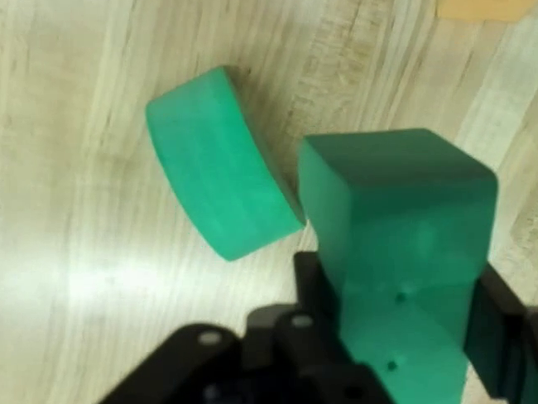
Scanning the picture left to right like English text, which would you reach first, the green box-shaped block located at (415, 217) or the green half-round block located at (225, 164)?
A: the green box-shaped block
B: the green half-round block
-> B: the green half-round block
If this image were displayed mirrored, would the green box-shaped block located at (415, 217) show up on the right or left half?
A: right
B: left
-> B: left
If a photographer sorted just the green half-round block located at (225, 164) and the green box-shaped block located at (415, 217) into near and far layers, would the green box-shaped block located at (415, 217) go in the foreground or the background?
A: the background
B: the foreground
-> B: the foreground
